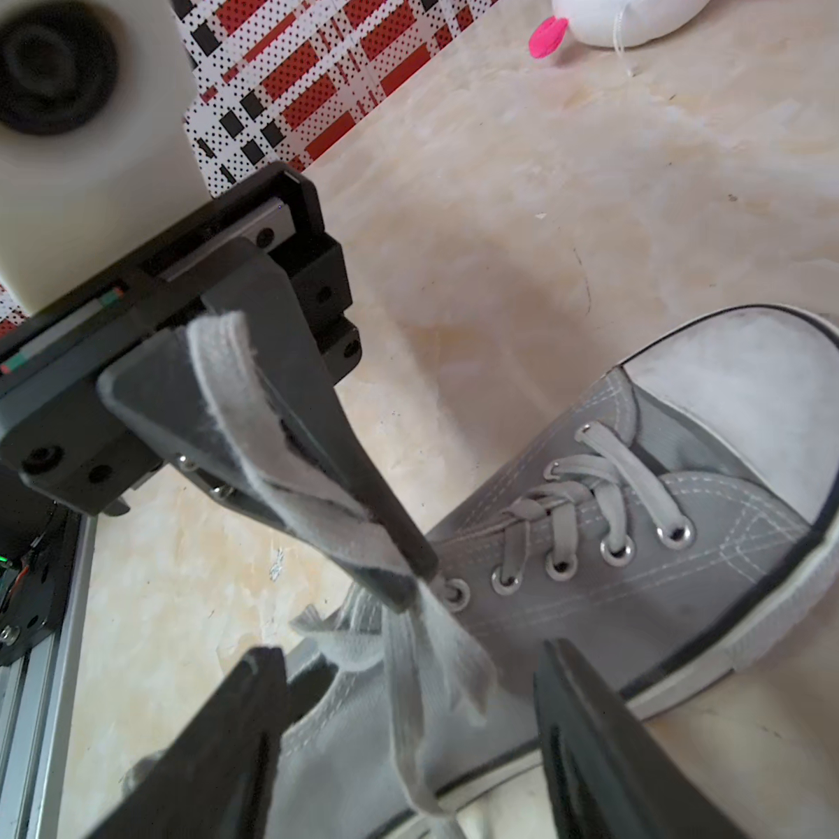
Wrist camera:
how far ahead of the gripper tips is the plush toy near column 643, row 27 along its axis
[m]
0.310 metres or so.

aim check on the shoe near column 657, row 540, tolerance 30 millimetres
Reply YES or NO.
NO

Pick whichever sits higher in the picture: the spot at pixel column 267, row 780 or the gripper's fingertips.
In the picture, the gripper's fingertips appear higher than the spot at pixel column 267, row 780.

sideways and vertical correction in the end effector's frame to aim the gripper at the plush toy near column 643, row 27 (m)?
Go 0.152 metres to the right and 0.160 metres up.

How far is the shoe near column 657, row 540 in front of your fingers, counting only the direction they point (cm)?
Something like 4.3 centimetres.

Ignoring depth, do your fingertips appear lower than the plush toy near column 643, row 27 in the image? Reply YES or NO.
YES.

